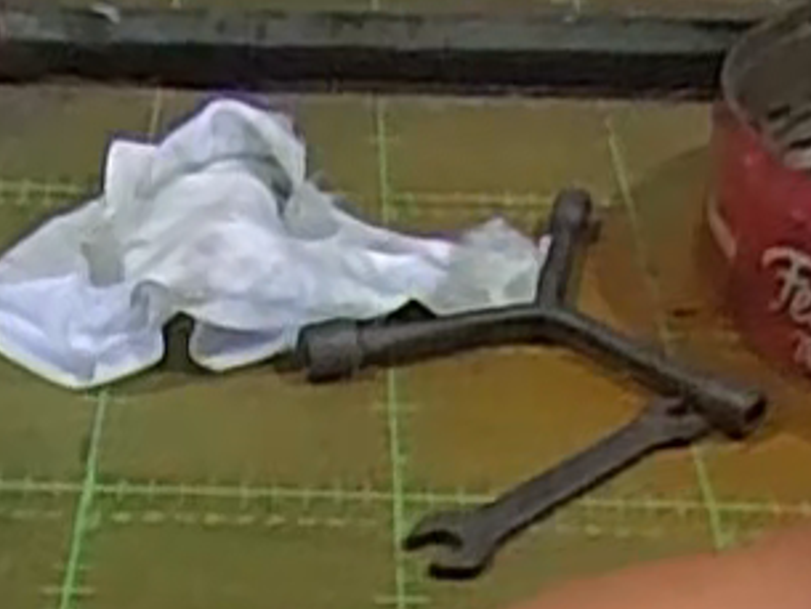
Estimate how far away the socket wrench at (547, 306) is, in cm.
64.0
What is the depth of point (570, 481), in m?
0.554
